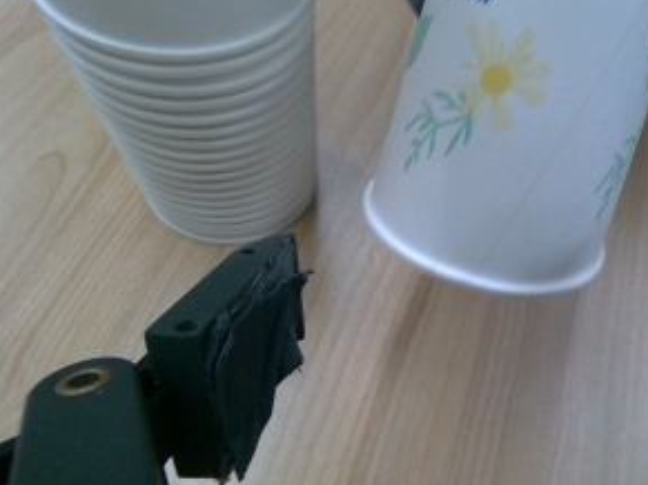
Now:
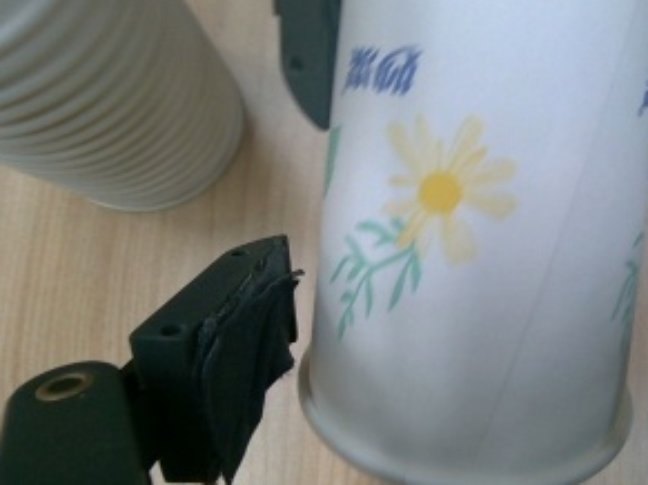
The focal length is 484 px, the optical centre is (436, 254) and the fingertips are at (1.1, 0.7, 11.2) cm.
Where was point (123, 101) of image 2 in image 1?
[252, 128]
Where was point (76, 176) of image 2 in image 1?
[169, 180]
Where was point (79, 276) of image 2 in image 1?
[123, 281]
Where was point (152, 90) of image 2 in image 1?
[274, 130]
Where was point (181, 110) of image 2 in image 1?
[283, 158]
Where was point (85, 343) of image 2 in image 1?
[104, 339]
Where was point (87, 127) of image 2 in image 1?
[209, 140]
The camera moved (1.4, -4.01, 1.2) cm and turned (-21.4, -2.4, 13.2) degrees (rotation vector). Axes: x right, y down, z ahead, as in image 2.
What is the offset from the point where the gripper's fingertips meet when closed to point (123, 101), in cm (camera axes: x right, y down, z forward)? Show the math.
Same point in image 1: (252, 128)
Lens distortion: small
Without the rotation = (252, 128) rotated by (21.4, 2.4, -13.2) degrees = (196, -36)
Parallax in y = -36 - 101 = -137 px
Pixels from centre = -36 - 254 = -290 px
Depth = (focal length * move down - pixels from centre * move ahead) / parallax = (484 * (-4.01) - (-290) * 1.2) / (-137) = (-1940.84 - (-348)) / (-137) = -1592.84 / (-137) = 11.6 cm
Right of the camera = (x - centre x) * depth / focal length = (123 - 436) * 11.6 / 484 = -7.5 cm
Down from the camera = (y - centre y) * depth / focal length = (101 - 254) * 11.6 / 484 = -3.7 cm
Offset = (right, down, depth) - fingertips = (-7.5, -3.7, 11.6) - (1.1, 0.7, 11.2) = (-8.6, -4.4, 0.4) cm
Between the fingers? no
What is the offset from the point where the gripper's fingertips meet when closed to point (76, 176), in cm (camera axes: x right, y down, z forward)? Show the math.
Same point in image 1: (169, 180)
Lens distortion: small
Without the rotation = (169, 180) rotated by (21.4, 2.4, -13.2) degrees = (135, 51)
Parallax in y = 51 - 176 = -125 px
Pixels from centre = 51 - 254 = -203 px
Depth = (focal length * move down - pixels from centre * move ahead) / parallax = (484 * (-4.01) - (-203) * 1.2) / (-125) = (-1940.84 - (-243.6)) / (-125) = -1697.24 / (-125) = 13.6 cm
Right of the camera = (x - centre x) * depth / focal length = (76 - 436) * 13.6 / 484 = -10.1 cm
Down from the camera = (y - centre y) * depth / focal length = (176 - 254) * 13.6 / 484 = -2.2 cm
Offset = (right, down, depth) - fingertips = (-10.1, -2.2, 13.6) - (1.1, 0.7, 11.2) = (-11.2, -2.9, 2.4) cm
Between the fingers? no
